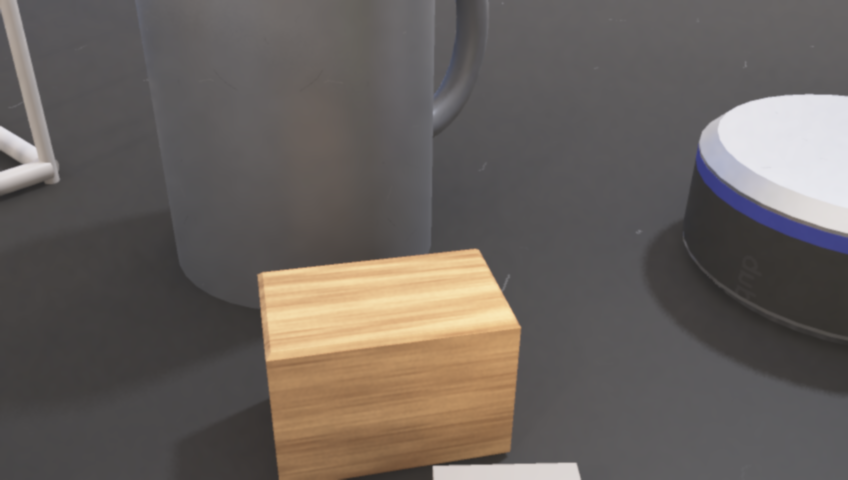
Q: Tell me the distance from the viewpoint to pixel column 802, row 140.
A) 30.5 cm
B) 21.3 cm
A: B) 21.3 cm
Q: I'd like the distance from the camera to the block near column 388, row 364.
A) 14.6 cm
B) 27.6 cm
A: A) 14.6 cm
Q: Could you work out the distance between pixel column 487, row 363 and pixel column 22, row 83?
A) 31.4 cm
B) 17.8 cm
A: B) 17.8 cm
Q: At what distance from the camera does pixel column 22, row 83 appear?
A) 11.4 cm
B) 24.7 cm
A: B) 24.7 cm
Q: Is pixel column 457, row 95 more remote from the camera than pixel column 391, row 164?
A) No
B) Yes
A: B) Yes
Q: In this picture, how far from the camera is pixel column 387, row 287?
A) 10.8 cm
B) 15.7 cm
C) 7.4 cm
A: B) 15.7 cm
